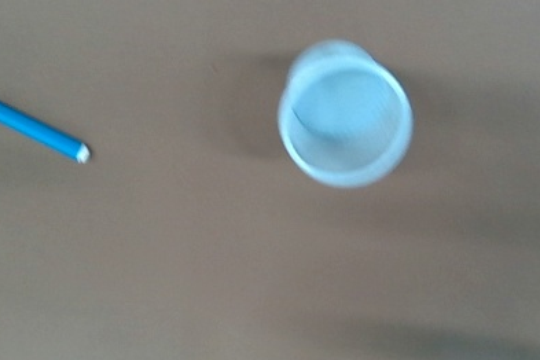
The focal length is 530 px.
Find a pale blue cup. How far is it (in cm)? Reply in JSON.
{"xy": [345, 111], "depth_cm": 45.9}
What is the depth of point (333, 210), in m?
0.508
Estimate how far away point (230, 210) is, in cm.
50.8
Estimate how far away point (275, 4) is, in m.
0.427
